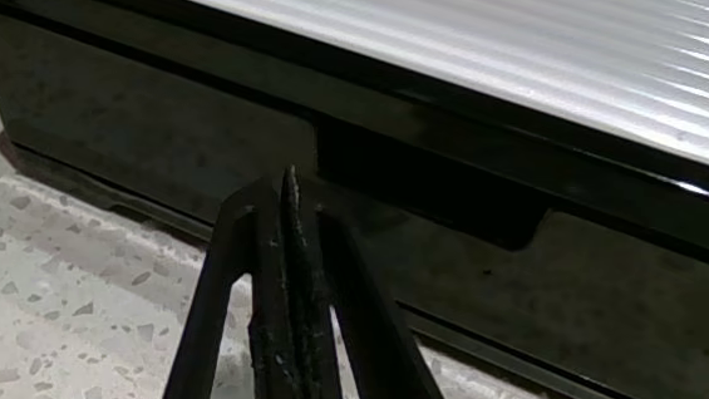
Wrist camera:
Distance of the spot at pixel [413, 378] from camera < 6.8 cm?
No
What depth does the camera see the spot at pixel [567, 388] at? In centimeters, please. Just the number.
17.3
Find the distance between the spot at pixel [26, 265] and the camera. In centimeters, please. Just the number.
18.8
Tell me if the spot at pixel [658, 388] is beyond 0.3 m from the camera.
No
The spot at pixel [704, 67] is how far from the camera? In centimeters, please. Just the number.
15.3
